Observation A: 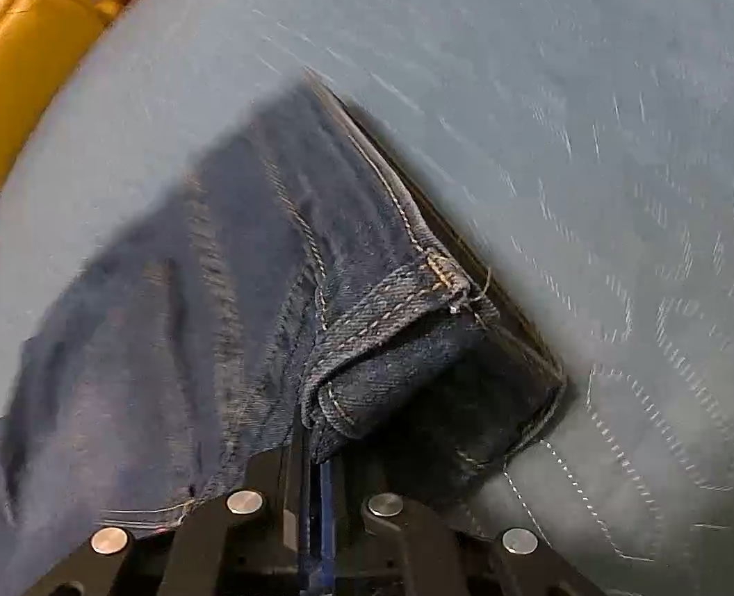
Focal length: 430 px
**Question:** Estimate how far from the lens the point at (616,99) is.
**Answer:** 16 cm

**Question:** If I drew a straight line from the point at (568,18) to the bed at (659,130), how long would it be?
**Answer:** 10 cm

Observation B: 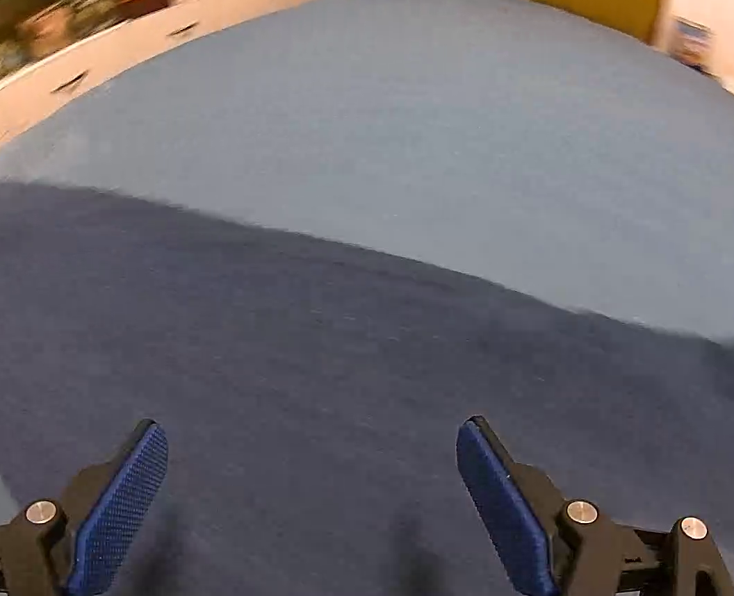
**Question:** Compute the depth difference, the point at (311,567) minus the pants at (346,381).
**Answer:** -6 cm

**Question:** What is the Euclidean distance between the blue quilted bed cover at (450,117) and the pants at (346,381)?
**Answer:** 32 cm

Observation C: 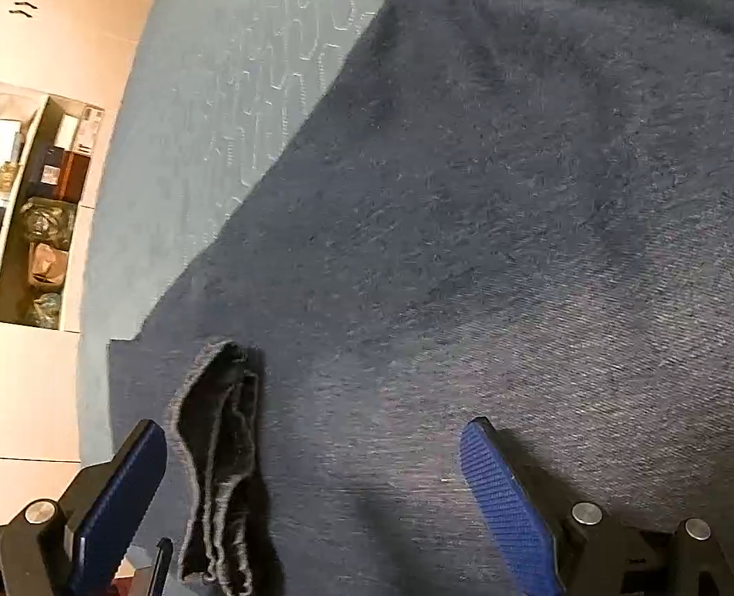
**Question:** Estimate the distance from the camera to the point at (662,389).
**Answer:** 8 cm

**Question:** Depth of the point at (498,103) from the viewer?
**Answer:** 13 cm

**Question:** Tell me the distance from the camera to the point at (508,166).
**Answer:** 13 cm

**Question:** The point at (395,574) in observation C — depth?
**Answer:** 13 cm

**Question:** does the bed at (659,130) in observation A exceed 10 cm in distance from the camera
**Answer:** yes

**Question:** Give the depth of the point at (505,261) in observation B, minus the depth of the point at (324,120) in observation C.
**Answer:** 7 cm

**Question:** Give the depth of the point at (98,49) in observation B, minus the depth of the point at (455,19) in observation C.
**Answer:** 93 cm

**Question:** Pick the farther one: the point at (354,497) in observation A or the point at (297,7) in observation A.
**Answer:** the point at (297,7) in observation A

